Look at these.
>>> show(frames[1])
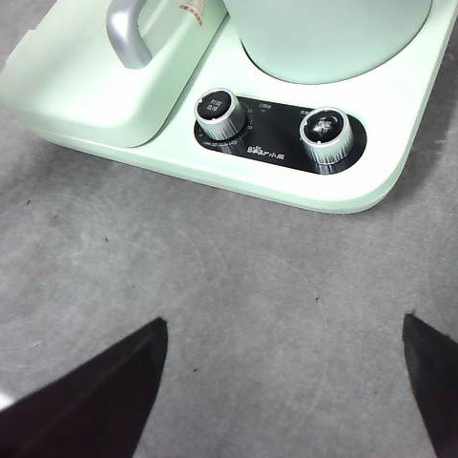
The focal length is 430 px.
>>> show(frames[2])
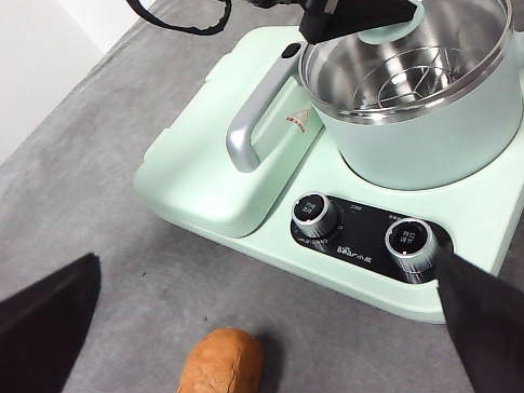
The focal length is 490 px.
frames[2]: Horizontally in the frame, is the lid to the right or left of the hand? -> Right
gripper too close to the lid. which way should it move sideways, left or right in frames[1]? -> Right
